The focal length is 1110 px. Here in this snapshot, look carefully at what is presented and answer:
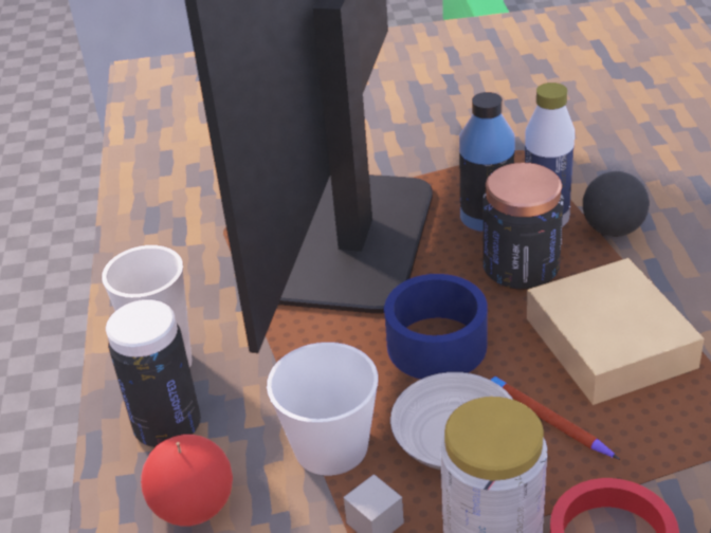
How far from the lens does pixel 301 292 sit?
109.3 centimetres

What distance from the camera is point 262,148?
867 millimetres

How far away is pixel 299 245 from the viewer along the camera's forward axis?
0.999m

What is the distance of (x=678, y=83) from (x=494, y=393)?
1.962 feet

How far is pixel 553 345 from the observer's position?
1.009 metres

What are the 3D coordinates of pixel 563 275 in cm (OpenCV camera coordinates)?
(20.6, 0.9, 110.0)

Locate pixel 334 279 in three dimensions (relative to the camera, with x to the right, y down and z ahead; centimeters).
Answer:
(-2.0, 1.3, 110.5)

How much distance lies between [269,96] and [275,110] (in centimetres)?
2.2

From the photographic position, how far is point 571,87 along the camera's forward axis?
1.375 m

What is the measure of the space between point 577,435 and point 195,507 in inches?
12.58

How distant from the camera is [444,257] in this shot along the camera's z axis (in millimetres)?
1135

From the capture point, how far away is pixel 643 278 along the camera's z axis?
103.1cm

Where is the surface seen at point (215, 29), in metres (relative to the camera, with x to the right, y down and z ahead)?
(-0.093, -0.158, 0.742)

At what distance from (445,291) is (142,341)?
11.83 inches

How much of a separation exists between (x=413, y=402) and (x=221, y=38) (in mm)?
368

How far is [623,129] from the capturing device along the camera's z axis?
4.246 feet

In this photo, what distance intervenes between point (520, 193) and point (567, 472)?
0.881 ft

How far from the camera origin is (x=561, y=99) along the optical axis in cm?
107.1

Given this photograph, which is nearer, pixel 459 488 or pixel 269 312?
pixel 459 488
